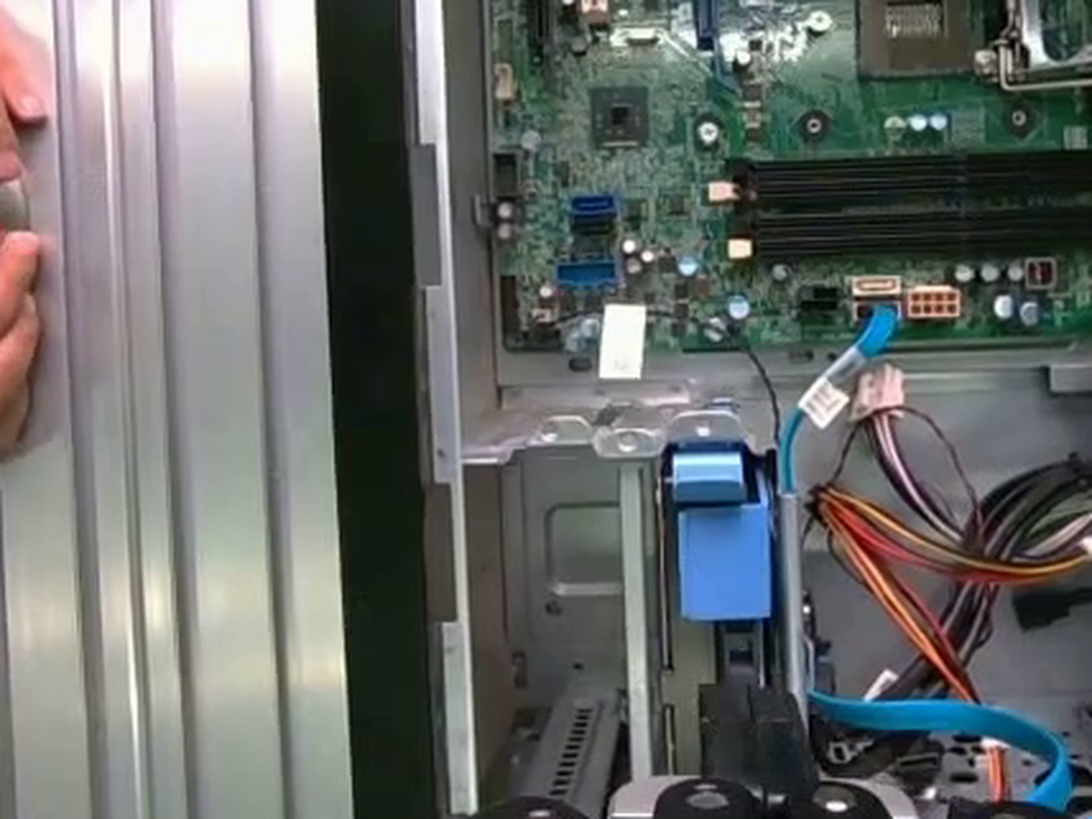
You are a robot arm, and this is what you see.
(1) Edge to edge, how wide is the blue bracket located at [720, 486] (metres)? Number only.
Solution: 0.021
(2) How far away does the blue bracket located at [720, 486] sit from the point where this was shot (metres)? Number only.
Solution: 0.231
